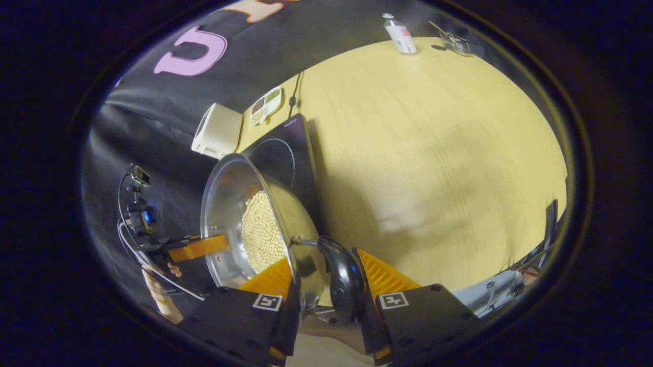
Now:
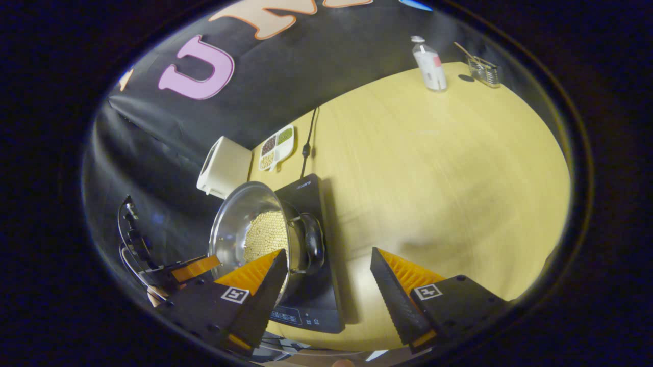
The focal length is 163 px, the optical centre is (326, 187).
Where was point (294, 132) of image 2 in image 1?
[281, 92]
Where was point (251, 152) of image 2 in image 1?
[242, 114]
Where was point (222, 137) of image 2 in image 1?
[214, 104]
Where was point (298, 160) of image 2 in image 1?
[285, 111]
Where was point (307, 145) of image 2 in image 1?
[293, 97]
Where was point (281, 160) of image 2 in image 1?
[270, 114]
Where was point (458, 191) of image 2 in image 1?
[423, 122]
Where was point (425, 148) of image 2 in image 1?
[394, 93]
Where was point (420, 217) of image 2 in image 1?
[391, 142]
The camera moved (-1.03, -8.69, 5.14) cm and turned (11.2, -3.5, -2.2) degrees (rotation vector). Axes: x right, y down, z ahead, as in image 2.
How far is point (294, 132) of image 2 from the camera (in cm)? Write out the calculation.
In image 1: (281, 92)
Lens distortion: too large to triangulate
Estimated depth ≈ 49.5 cm
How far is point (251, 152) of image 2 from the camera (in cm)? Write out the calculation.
In image 1: (242, 114)
Lens distortion: too large to triangulate
Estimated depth ≈ 61.8 cm
